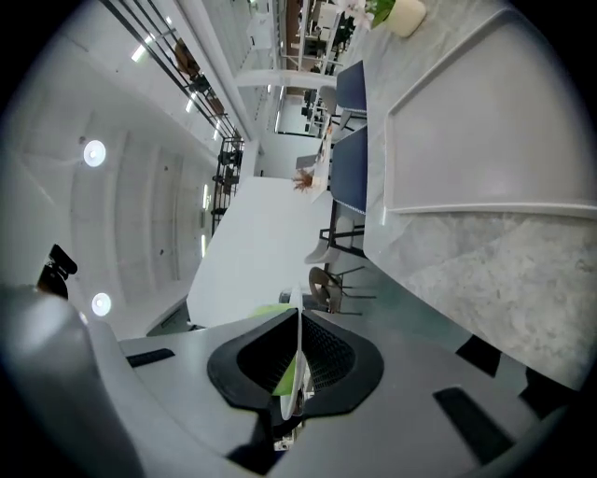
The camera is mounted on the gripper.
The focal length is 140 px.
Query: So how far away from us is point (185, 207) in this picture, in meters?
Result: 4.660 meters.
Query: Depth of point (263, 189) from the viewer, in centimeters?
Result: 282.0 centimeters.
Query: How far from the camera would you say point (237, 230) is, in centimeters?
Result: 286.8 centimeters.
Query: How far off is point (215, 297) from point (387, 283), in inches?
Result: 139.6 inches.
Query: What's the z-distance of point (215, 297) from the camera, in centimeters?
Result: 299.0 centimeters.
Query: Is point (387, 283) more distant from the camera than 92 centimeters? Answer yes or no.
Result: Yes.
